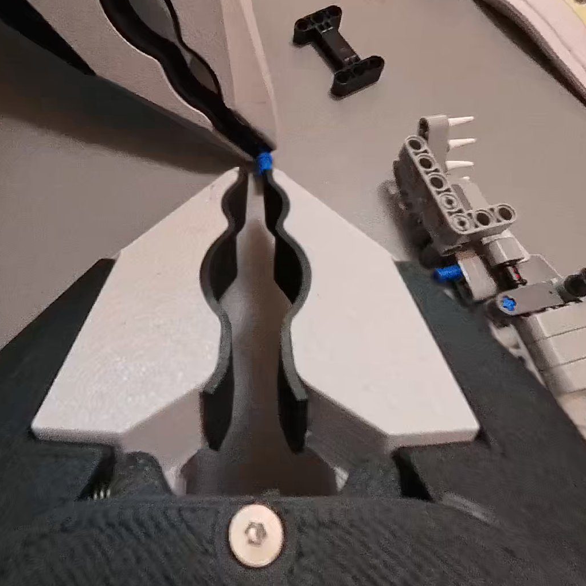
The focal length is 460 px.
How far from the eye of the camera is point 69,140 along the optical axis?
170 millimetres

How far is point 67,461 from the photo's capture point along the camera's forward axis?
0.206 feet

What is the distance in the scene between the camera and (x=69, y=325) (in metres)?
0.079

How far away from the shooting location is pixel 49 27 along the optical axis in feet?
0.438

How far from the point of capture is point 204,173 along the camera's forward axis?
0.561ft

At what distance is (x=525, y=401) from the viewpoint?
0.075 meters

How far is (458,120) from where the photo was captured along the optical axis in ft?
0.512

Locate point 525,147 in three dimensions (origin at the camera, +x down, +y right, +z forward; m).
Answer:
(-0.060, 0.090, 0.182)

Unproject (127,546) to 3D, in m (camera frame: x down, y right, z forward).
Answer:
(0.026, -0.018, 0.053)

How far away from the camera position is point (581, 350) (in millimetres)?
147

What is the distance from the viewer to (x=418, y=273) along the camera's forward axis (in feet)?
0.310

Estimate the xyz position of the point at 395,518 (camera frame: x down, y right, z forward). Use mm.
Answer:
(24, 11, 57)
